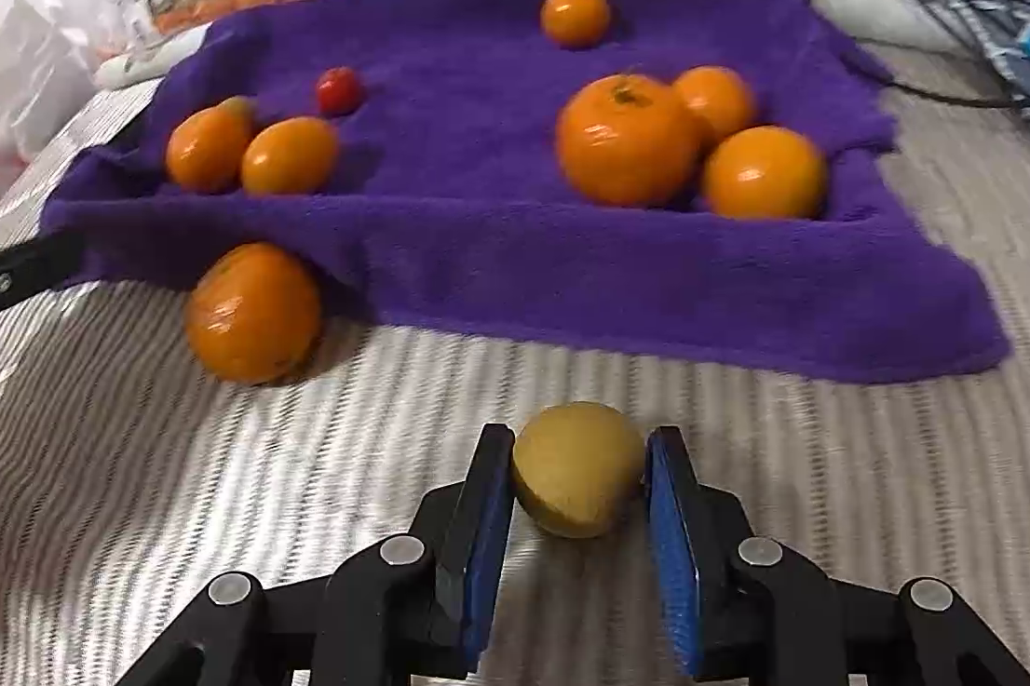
Which side of the frame, right or left, would you cut away to lose the small orange at <251, 320> while keeping the small yellow fruit at <577, 459>?
left
Asked which side of the small orange at <251, 320> the small yellow fruit at <577, 459> is on, which answer would be the truth, left or right?
right
If the image were displayed upside down on a monitor, which of the small orange at <251, 320> or the small yellow fruit at <577, 459> would a viewer see further down the screen?
the small orange
